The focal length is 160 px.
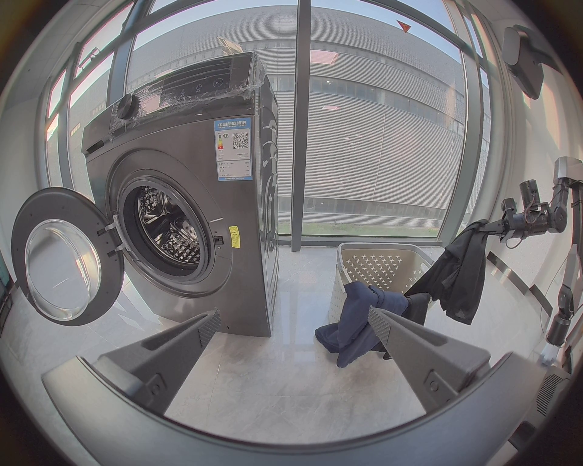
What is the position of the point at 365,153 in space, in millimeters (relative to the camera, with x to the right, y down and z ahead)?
(505, -537, 947)

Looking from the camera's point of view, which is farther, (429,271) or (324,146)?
(324,146)

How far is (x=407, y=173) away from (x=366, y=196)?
393 millimetres

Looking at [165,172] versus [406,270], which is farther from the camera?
[406,270]

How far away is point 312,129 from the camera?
887 mm

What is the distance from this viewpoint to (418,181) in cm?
102.5

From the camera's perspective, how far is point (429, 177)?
39.57 inches

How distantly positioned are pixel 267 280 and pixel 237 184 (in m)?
0.28

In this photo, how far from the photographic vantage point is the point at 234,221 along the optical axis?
314mm

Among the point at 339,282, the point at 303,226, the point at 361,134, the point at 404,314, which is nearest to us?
the point at 404,314

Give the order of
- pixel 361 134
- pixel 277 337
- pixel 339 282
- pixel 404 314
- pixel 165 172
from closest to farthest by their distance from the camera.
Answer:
1. pixel 165 172
2. pixel 404 314
3. pixel 339 282
4. pixel 277 337
5. pixel 361 134

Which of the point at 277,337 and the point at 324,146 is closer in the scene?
the point at 277,337

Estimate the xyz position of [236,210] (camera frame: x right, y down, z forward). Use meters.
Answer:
(-0.109, -0.044, 0.303)

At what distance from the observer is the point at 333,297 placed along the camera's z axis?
59.9 cm

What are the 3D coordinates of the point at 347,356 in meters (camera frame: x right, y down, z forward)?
(0.173, 0.384, 0.391)

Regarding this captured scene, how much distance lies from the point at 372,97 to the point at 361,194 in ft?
2.25

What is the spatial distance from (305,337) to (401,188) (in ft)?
4.02

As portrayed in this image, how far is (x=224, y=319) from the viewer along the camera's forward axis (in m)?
0.50

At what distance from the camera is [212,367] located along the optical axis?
1.413 ft

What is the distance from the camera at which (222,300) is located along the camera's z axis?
44.2 cm

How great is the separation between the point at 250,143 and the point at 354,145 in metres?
0.94

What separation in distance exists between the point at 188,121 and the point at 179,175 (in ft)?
0.36

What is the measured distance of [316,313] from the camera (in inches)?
26.80
